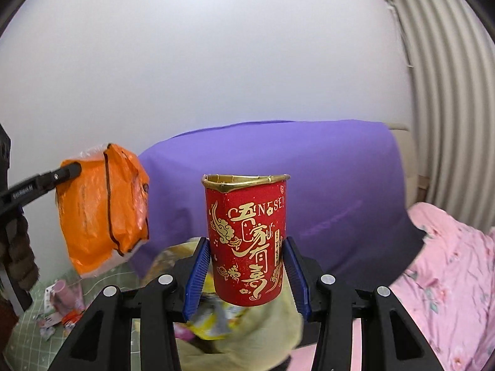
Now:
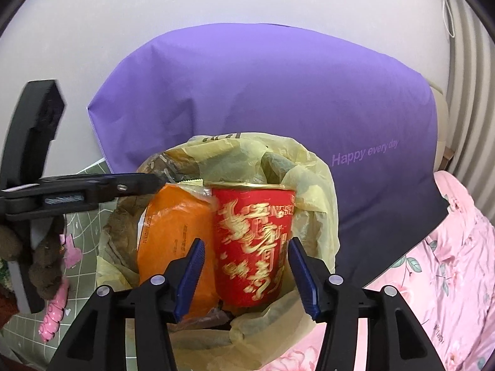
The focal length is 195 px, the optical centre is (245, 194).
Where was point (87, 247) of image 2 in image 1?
hidden
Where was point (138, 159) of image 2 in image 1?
[149, 249]
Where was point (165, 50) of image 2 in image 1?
[162, 164]
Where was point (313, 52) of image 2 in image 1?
[275, 150]
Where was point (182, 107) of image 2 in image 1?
[180, 214]
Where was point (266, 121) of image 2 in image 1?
hidden
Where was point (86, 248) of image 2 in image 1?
hidden
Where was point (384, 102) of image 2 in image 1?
[344, 172]
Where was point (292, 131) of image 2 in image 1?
hidden
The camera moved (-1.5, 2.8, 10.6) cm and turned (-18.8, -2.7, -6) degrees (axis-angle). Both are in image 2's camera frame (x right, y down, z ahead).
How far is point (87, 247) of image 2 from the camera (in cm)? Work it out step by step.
Same point in image 1: hidden, so can't triangulate
Estimated depth ≈ 25.3 cm
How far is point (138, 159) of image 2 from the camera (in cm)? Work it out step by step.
Same point in image 1: (149, 249)
Lens distortion: too large to triangulate
Estimated depth ≈ 28.2 cm
